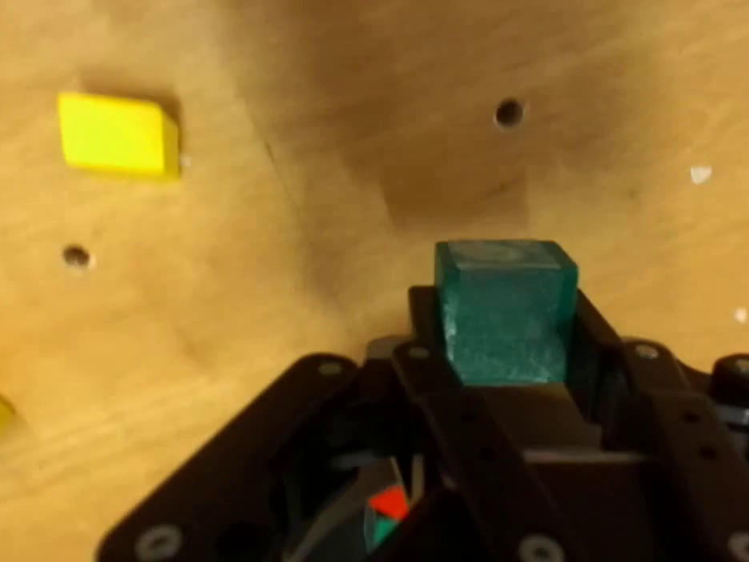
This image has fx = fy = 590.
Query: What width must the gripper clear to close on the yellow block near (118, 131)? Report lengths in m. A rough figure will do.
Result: The yellow block near (118, 131): about 0.02 metres.
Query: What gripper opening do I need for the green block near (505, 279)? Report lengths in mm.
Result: roughly 34 millimetres
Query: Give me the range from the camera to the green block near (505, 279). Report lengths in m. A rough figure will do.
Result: About 0.15 metres.
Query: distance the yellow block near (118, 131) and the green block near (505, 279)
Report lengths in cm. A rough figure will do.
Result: approx 12 centimetres
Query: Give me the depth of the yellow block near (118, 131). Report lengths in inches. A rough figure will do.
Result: Maybe 7 inches.
